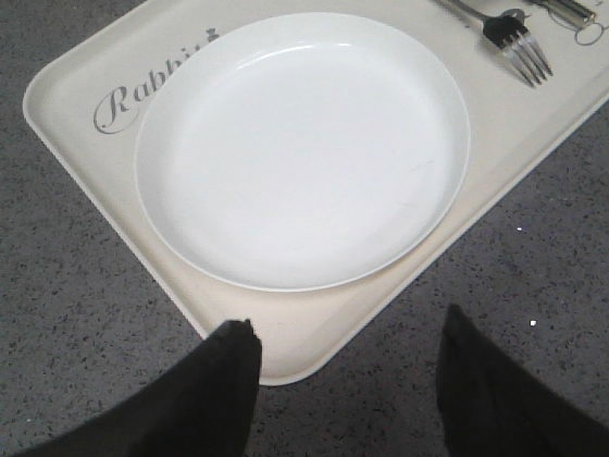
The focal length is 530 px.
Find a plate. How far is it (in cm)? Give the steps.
Position in the image: (302, 147)
Edges: (136, 152), (468, 152)
Size in the image = 468 − 136 = 332 px
Actual size ≈ 18.2 cm
Depth = focal length × actual size ÷ size in the image = 530 × 18.2 ÷ 332 = 29.1 cm
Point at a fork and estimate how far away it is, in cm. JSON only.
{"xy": [506, 29], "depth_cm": 31.9}
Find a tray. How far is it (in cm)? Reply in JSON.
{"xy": [85, 102], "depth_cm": 34.4}
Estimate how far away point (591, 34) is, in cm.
33.3
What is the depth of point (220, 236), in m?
0.289
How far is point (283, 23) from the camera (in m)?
0.336
